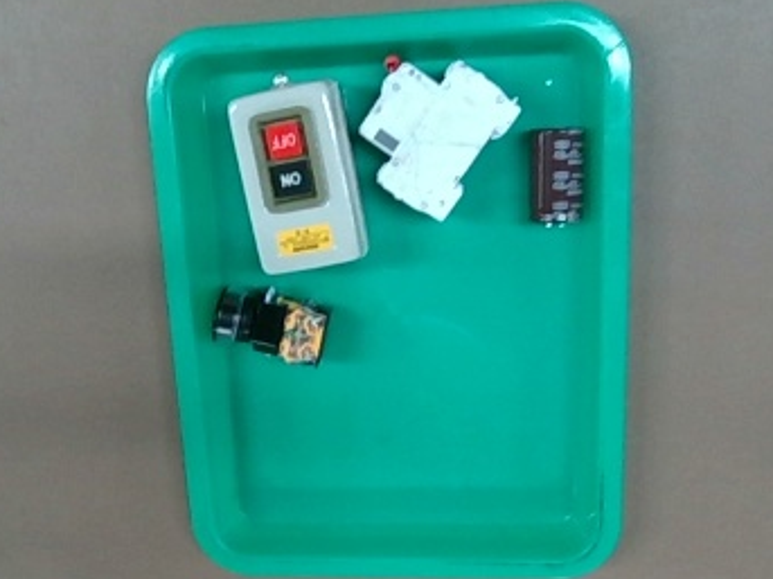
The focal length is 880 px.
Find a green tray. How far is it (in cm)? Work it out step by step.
Pixel: (451, 440)
Endpoints: (388, 14), (388, 575)
Span in pixels = 575 - 14 = 561 px
Physical span ≈ 33.2 cm
Distance from the camera = focal length * physical span / span in pixels = 880 * 33.2 / 561 = 52.1 cm
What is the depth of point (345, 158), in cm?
46.3
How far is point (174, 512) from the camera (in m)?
0.58
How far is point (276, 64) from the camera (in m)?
0.49
